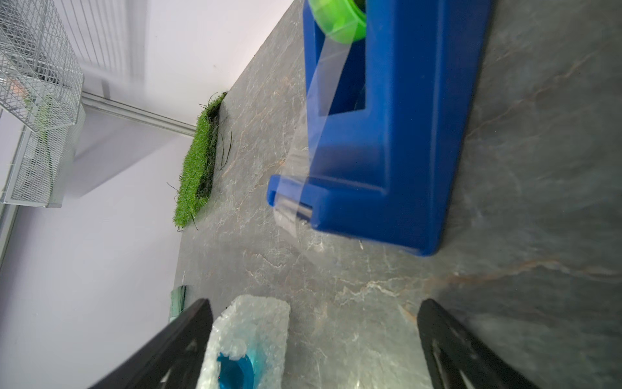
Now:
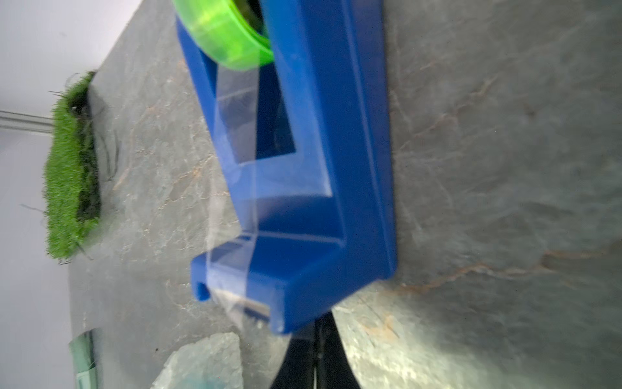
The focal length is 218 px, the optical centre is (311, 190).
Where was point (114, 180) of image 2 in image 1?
[223, 169]
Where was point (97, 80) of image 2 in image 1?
[227, 98]
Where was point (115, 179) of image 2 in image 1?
[224, 169]
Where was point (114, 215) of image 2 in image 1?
[218, 196]
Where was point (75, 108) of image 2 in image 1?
[210, 118]
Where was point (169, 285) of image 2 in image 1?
[245, 255]
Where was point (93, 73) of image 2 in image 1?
[226, 93]
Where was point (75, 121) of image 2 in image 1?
[209, 126]
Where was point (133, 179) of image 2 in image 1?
[236, 169]
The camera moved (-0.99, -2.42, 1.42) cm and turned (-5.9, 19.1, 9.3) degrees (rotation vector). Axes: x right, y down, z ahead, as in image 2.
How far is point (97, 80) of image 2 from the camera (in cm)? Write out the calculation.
Match in image 1: (227, 98)
Lens distortion: small, but non-square pixels can throw off triangulation
Depth by eye ≈ 35.7 cm
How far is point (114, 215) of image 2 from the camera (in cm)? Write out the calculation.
Match in image 1: (218, 196)
Lens distortion: small
Without the rotation = (218, 196) rotated by (5.9, -19.1, -9.3) degrees = (115, 198)
Shift in y = 198 - 215 = -17 px
Pixels from centre = 198 - 190 = 8 px
Depth = (focal length × move down - pixels from centre × move ahead) / shift = (218 × (-2.42) - 8 × 1.42) / (-17) = (-527.56 - 11.36) / (-17) = -538.92 / (-17) = 31.7 cm
